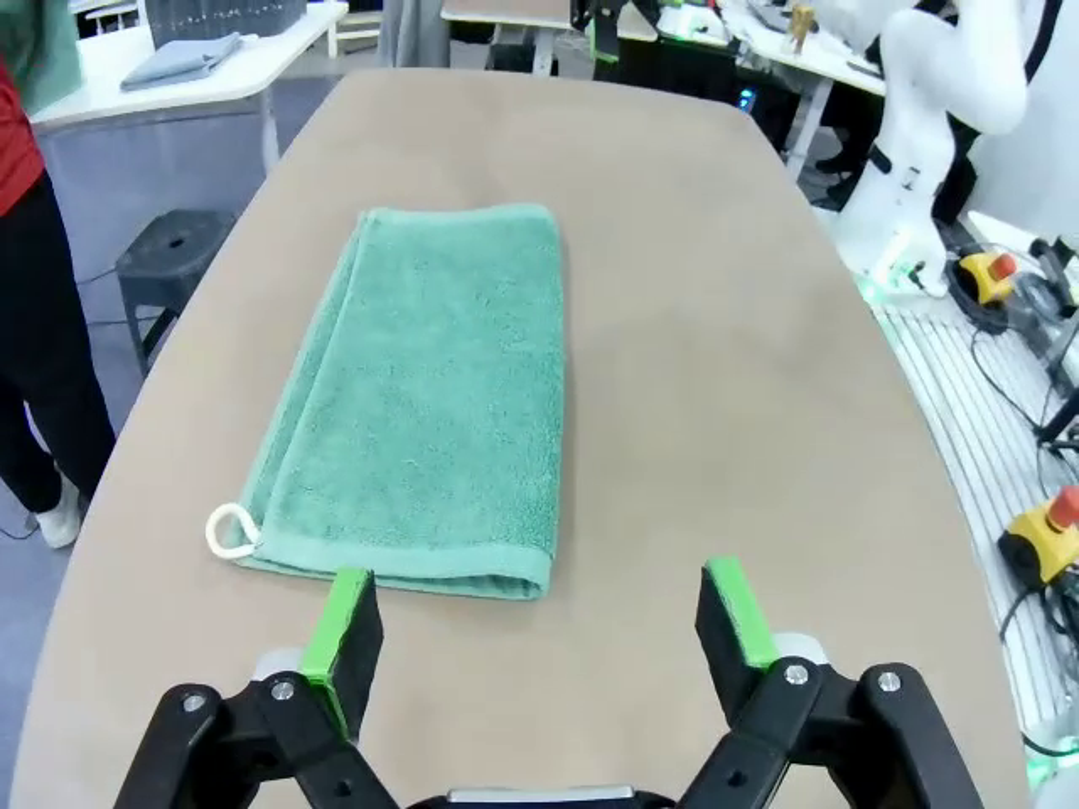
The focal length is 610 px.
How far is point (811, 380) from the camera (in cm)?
44.7
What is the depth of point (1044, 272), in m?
0.83
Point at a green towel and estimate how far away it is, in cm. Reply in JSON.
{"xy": [410, 462], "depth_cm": 35.7}
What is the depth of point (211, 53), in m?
0.77
